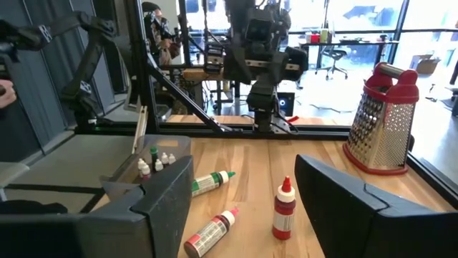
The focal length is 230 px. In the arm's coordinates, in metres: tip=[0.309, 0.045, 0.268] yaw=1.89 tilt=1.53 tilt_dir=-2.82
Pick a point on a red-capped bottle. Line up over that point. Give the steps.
Red-capped bottle: pixel (285, 198)
Going straight down, the gripper lands: below the image
Error right in the image: about 0.067 m
Error up in the image: about 0.201 m
Image right, in the arm's axes = (cos(yaw), sin(yaw)) = (cos(1.89), sin(1.89)) = (-0.314, 0.949)
Image up, in the arm's axes = (-sin(yaw), cos(yaw)) = (-0.949, -0.314)
Move = error right * image right + error up * image up = 0.067 * (-0.314, 0.949) + 0.201 * (-0.949, -0.314) = (-0.212, 0.000) m
Goal = tip + move = (0.309, 0.045) + (-0.212, 0.000) = (0.097, 0.045) m
Length of the move = sqrt((-0.212)^2 + 0.000^2) = 0.212 m
Lined up already (within 0.02 m)? 0.212 >= 0.02, so no
